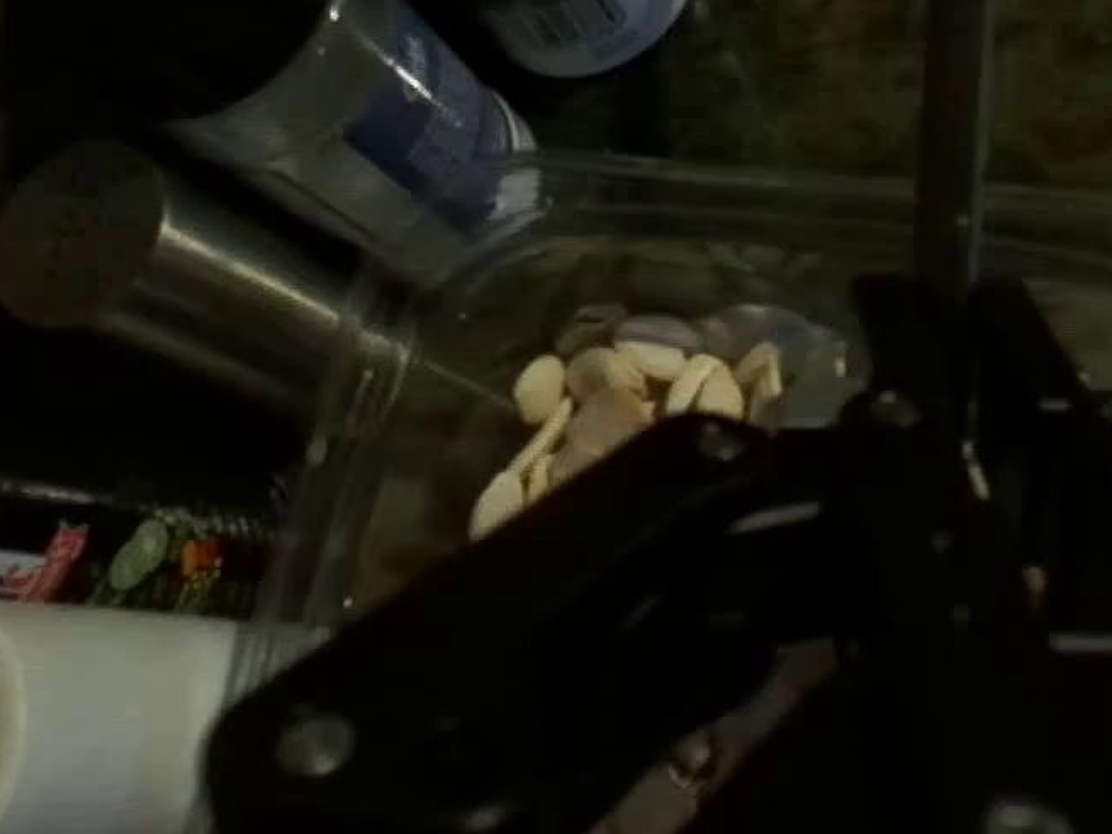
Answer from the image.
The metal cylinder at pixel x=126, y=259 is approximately 2.6 cm in width.
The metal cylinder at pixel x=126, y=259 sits 19.0 cm from the camera.
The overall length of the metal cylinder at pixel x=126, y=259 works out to 5.9 cm.
